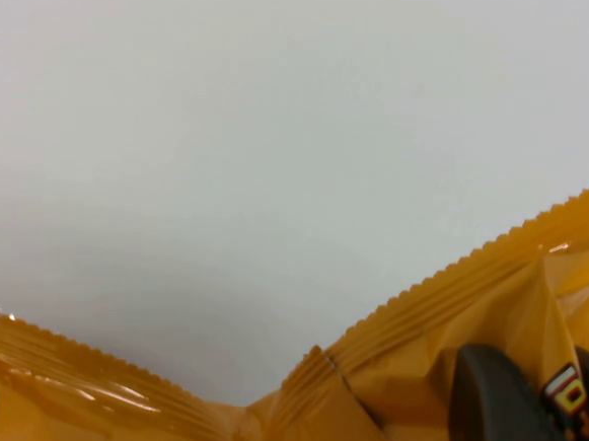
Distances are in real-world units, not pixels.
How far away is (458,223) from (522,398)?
0.22 metres

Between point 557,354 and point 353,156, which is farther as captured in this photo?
point 353,156

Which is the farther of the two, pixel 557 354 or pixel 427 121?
pixel 427 121

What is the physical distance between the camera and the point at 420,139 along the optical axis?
0.30 m

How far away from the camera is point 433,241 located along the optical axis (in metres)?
0.30

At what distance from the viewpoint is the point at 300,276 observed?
0.973 feet

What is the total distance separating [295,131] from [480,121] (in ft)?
0.29

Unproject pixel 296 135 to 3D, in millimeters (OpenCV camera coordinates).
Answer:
(1, -41, 294)

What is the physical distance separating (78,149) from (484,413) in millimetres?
236

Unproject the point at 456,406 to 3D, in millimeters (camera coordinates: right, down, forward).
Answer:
(29, 34, 111)

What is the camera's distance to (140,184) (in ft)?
0.93

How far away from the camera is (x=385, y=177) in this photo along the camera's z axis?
299mm

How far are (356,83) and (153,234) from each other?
12.0cm

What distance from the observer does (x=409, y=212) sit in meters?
0.30

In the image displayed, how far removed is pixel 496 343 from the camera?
0.373 feet

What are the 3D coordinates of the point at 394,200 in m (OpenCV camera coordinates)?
(0.049, -0.010, 0.301)

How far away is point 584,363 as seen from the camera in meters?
0.10

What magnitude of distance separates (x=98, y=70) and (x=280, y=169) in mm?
94

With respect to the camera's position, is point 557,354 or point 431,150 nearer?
point 557,354

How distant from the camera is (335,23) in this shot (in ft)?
0.96
